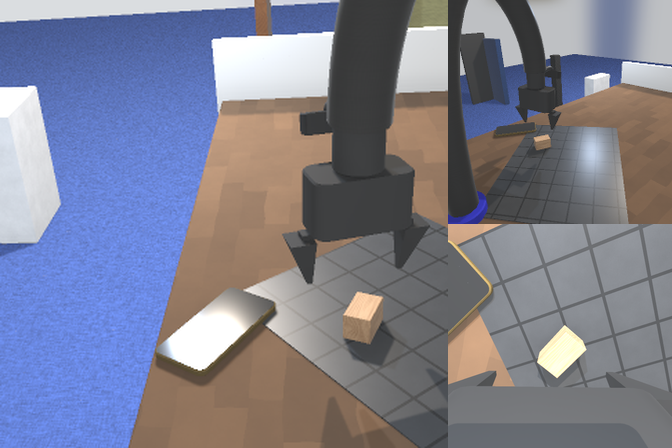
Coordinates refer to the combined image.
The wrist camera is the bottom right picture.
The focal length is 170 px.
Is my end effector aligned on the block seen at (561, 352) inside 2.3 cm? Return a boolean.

true

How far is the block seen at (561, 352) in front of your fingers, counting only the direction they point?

around 4.0 cm

